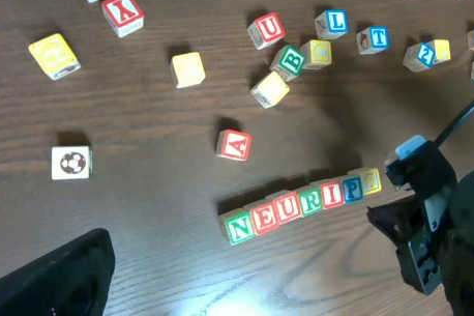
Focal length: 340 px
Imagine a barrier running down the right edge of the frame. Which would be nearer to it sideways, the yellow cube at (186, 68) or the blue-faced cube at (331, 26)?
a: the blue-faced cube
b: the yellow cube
a

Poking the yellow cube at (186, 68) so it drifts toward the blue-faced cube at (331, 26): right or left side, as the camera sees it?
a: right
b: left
b

